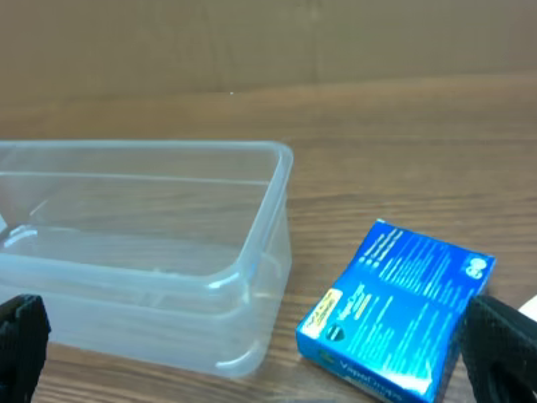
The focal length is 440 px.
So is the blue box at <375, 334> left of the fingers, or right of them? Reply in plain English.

The blue box? right.

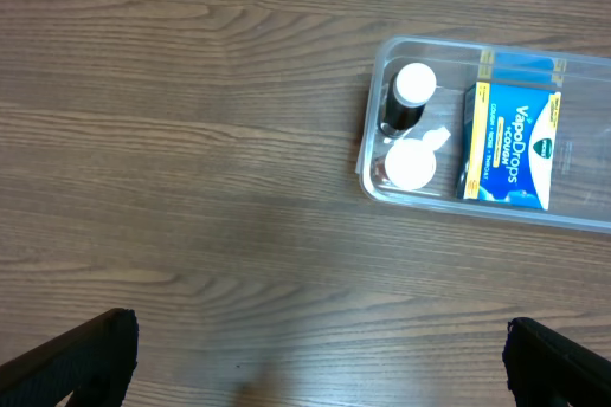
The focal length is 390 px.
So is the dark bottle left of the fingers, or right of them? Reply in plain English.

The dark bottle? right.

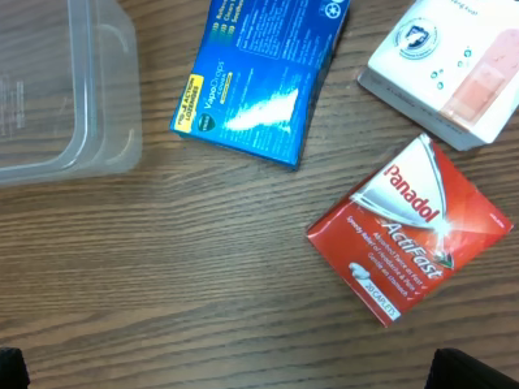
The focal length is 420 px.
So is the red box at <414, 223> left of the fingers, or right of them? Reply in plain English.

The red box at <414, 223>? right.

